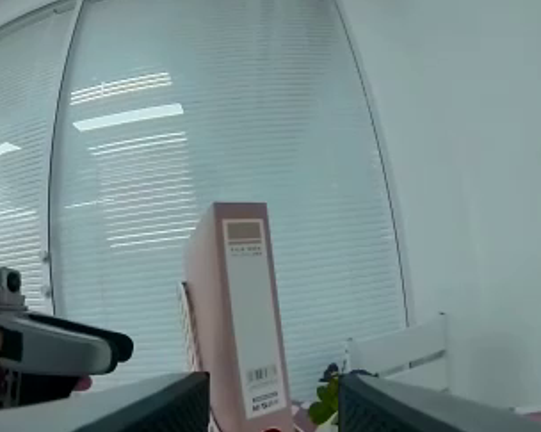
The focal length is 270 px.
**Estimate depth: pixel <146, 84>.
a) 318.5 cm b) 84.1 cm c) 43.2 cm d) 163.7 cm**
b)

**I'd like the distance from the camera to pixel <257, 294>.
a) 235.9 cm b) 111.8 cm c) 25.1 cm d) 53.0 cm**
c)

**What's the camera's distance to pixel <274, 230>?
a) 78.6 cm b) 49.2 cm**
a)

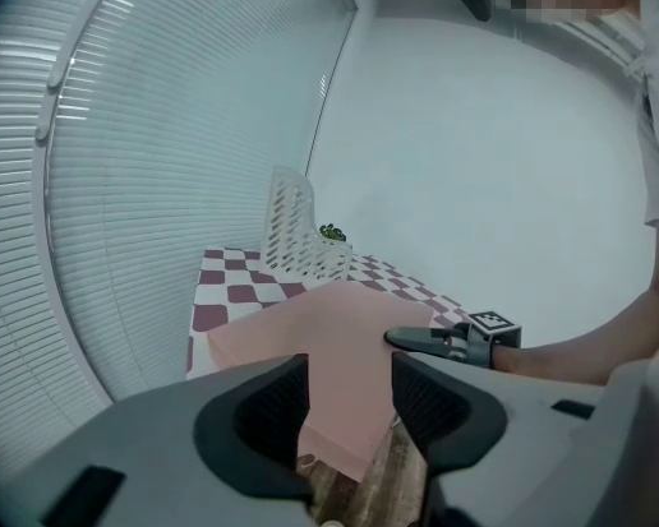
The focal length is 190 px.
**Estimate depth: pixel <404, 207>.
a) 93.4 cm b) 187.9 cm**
a)

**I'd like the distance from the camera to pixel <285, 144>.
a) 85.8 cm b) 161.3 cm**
a)

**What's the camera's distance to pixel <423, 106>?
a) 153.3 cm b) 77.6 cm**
b)

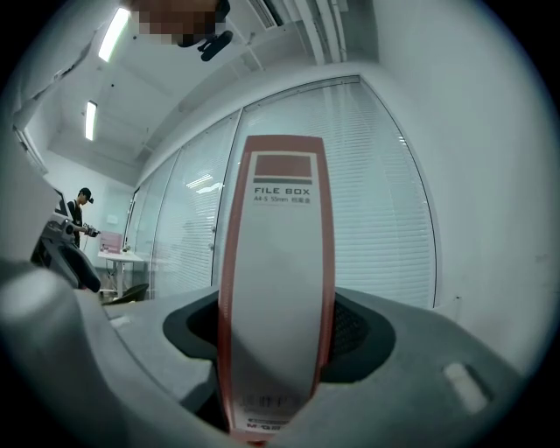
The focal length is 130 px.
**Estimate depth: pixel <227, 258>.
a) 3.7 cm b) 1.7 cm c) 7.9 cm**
c)

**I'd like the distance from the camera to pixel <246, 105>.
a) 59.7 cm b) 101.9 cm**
b)

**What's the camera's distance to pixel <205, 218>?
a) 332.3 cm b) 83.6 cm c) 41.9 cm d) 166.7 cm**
b)

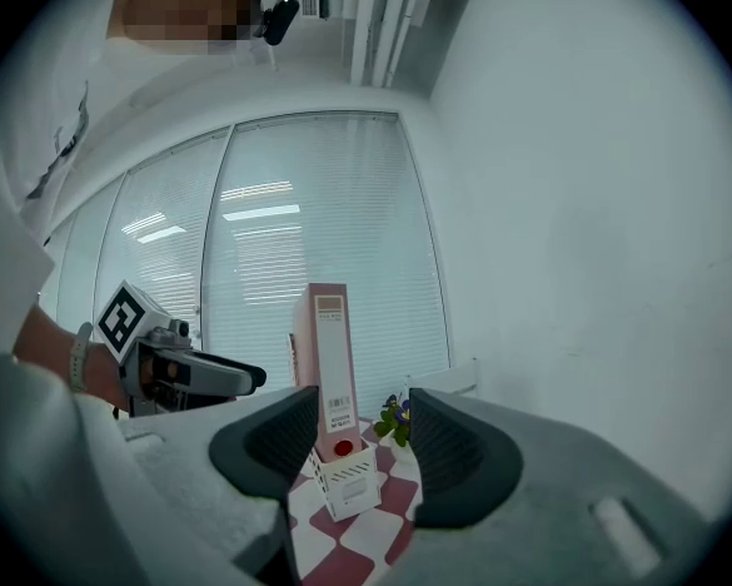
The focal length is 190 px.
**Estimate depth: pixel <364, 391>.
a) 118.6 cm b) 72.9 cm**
b)

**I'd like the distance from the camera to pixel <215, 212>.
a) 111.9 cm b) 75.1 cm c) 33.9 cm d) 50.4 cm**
b)

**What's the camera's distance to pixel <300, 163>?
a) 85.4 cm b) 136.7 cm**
a)

